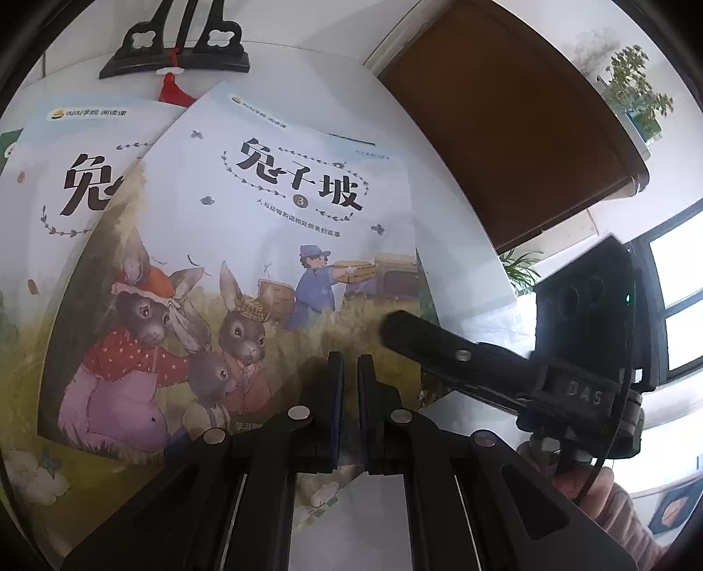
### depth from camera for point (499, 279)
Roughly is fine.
28 centimeters.

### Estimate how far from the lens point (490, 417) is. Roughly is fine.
20 centimeters.

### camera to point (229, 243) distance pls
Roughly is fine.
11 centimeters.

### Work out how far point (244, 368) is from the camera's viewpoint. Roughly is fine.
9 centimeters.

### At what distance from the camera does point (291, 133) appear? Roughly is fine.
17 centimeters.

